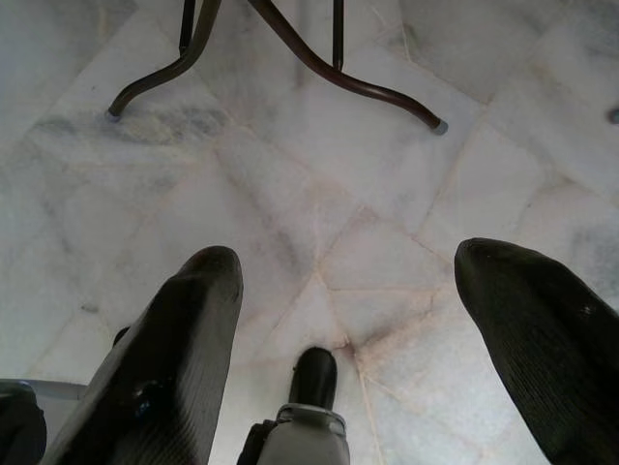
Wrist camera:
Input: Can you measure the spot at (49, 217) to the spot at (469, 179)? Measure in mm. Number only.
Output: 775
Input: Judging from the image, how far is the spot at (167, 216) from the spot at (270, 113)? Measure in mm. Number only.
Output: 273
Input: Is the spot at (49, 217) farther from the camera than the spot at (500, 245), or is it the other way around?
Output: spot at (49, 217)
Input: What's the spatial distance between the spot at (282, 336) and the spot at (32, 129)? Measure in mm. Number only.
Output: 653
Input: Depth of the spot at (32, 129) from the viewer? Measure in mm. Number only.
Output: 780
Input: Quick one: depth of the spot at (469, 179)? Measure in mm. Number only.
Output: 701
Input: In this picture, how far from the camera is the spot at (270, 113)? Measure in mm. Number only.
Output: 749
